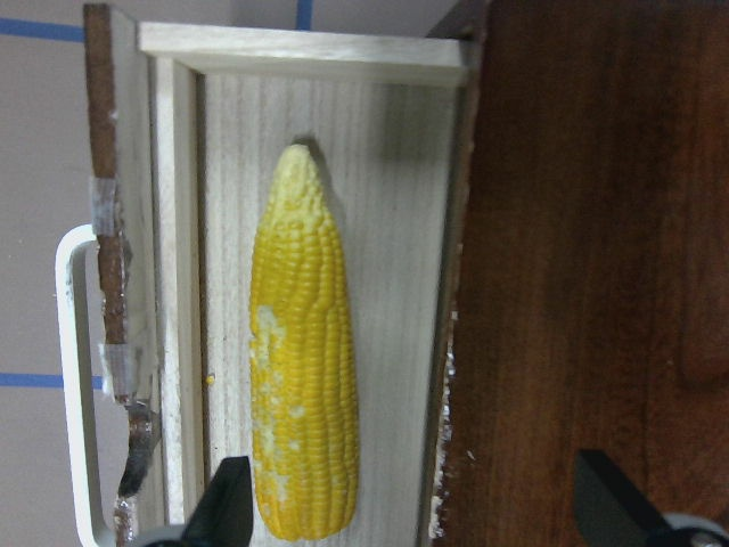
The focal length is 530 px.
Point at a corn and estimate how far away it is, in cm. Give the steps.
Pixel: (302, 377)
Endpoints: (249, 341), (352, 337)
Size in pixels = sqrt((352 - 249)^2 + (341 - 337)^2) = 103 px
Physical size ≈ 4.6 cm
Distance from the camera = focal length * physical size / size in pixels = 530 * 4.6 / 103 = 23.7 cm
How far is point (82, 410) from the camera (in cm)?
24.6
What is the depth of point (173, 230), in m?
0.225
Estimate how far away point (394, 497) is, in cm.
30.3
